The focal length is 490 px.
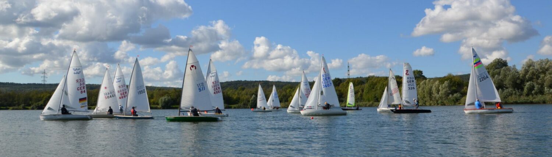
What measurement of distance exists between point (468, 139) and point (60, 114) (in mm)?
33490

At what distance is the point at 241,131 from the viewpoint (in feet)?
102

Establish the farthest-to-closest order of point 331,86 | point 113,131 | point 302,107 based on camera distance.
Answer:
1. point 302,107
2. point 331,86
3. point 113,131

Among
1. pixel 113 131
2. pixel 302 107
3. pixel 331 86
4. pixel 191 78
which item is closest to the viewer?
pixel 113 131

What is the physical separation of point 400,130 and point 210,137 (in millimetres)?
11426

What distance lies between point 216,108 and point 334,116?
11809 millimetres

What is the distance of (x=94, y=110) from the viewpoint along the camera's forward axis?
49.2 m

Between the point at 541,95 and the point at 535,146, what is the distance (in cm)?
6562

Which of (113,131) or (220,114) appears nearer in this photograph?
(113,131)

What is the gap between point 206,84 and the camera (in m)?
39.3

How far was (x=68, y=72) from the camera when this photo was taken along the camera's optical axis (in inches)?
1732

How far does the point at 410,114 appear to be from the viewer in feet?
163

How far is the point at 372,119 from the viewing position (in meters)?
42.7

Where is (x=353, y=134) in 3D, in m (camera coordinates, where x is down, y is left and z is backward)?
(3.17, -4.39, -27.66)

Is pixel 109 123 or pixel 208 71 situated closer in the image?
pixel 109 123

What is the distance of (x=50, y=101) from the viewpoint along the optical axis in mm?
43219

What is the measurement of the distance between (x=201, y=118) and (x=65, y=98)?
13966 mm

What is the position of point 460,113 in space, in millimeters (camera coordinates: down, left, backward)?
(3715, -19468, -51812)

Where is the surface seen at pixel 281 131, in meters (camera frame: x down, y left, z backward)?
(3.34, -0.36, -30.78)

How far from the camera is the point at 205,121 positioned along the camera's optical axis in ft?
129

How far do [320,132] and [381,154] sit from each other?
9742mm

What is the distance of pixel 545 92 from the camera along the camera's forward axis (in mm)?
77688

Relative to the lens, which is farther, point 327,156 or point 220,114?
point 220,114
